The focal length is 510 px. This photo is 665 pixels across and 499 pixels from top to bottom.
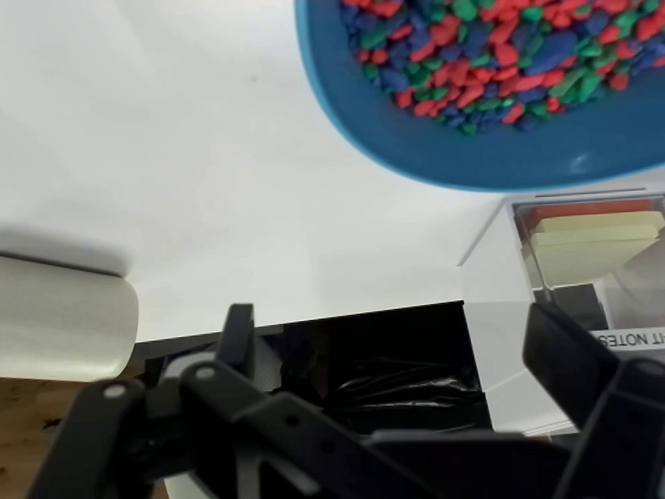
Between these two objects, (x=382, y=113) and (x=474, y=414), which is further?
(x=474, y=414)

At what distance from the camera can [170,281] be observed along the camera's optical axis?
0.402 meters

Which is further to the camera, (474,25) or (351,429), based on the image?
(351,429)

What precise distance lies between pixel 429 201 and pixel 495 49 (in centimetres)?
18.1

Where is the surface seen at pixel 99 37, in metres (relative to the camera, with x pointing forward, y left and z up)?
(0.186, 0.088, 0.080)

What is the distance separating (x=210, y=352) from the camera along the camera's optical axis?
1480mm

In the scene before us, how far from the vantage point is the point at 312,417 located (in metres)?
0.092

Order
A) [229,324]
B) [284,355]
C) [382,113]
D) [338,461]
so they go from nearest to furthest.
[338,461], [229,324], [382,113], [284,355]

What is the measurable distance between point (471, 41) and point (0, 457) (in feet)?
8.403

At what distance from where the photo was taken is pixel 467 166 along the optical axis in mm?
186

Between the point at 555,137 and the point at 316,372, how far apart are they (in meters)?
1.485

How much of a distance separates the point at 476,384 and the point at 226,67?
1.474 meters

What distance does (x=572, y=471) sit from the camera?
0.078 meters

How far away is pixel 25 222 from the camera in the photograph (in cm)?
29.8

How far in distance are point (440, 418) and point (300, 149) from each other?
139.9 centimetres

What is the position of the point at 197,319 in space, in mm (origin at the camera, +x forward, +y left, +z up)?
(491, 133, -69)

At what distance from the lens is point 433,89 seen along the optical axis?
6.43 inches

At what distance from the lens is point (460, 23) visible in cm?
14.3

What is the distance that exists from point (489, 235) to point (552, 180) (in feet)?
0.560

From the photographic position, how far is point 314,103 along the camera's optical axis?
0.234 meters

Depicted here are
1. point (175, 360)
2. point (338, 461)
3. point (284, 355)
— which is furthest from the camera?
point (175, 360)

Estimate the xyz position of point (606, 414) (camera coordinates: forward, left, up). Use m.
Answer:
(0.096, -0.050, -0.030)

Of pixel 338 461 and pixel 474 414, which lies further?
pixel 474 414
